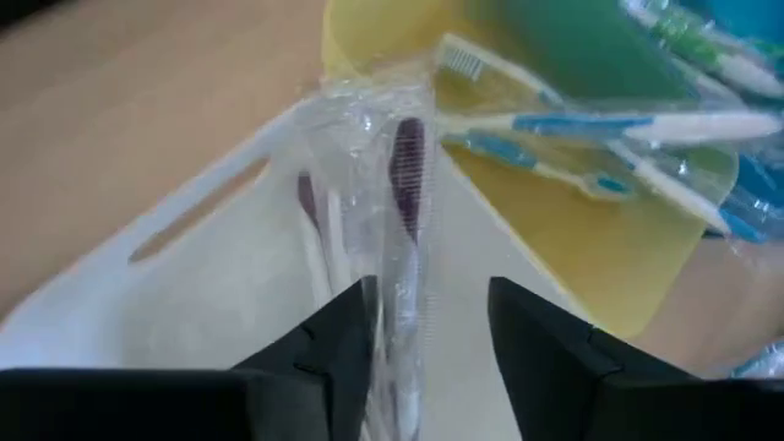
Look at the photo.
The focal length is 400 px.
[request] How far apart are the fingertips and the white bin near (208, 282), in inches?
[reply] 4.7 inches in a straight line.
